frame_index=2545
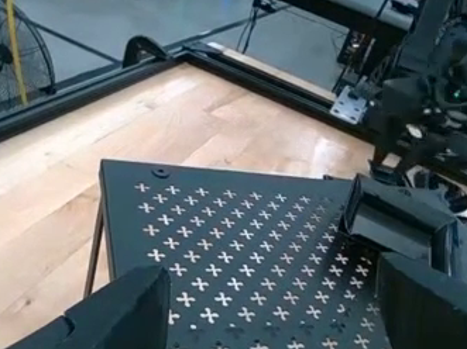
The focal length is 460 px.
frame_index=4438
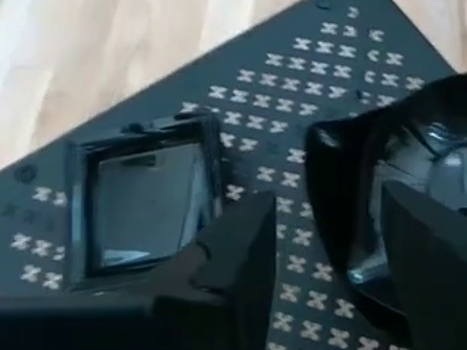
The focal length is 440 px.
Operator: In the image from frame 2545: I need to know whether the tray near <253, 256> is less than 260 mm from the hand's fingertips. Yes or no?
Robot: yes
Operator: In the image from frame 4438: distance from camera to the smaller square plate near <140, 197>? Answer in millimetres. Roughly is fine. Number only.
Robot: 176
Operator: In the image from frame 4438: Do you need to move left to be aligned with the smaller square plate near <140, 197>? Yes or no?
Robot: yes
